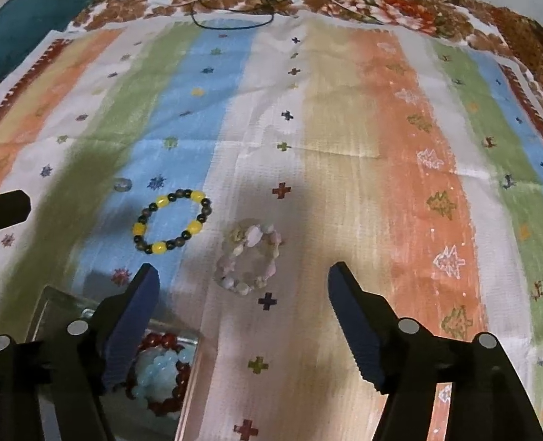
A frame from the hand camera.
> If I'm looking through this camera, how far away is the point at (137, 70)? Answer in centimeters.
43.3
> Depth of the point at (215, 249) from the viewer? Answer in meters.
0.272
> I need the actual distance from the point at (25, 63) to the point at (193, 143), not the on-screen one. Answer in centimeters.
65.5
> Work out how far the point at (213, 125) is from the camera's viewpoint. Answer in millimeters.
353
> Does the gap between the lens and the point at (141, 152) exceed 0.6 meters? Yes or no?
no
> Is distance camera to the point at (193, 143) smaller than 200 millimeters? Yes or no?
no
